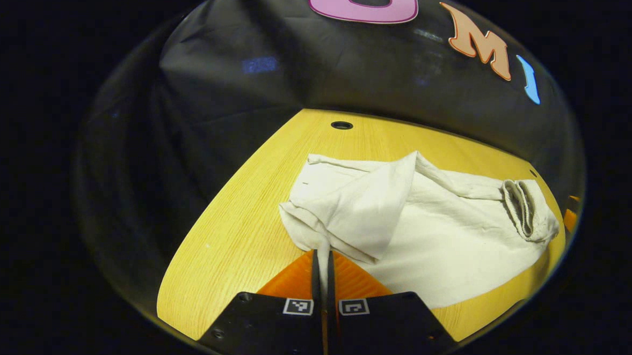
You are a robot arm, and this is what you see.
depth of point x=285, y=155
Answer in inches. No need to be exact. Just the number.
11

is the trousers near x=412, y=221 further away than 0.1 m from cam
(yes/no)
yes

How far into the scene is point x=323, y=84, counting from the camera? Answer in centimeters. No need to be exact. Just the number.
40

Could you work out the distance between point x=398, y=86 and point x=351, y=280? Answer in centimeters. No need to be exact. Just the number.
49

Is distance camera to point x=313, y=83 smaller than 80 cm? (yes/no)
yes

